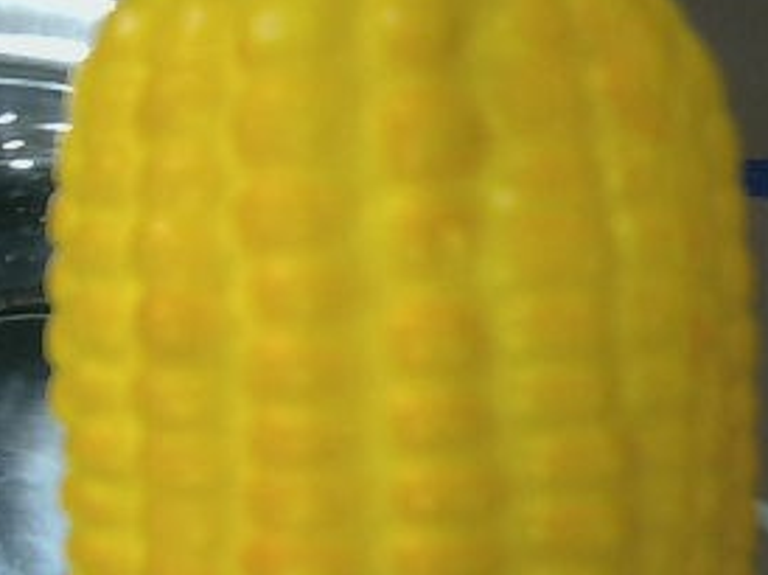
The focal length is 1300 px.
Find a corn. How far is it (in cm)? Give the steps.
Location: (399, 281)
Endpoints: (57, 408), (752, 408)
Size in the image = 752 - 57 = 695 px
Actual size ≈ 5.6 cm
Distance from the camera = focal length · actual size / size in the image = 1300 · 5.6 / 695 = 10.5 cm
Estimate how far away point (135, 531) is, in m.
0.103
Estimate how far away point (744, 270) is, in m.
0.105
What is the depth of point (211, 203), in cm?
10.0
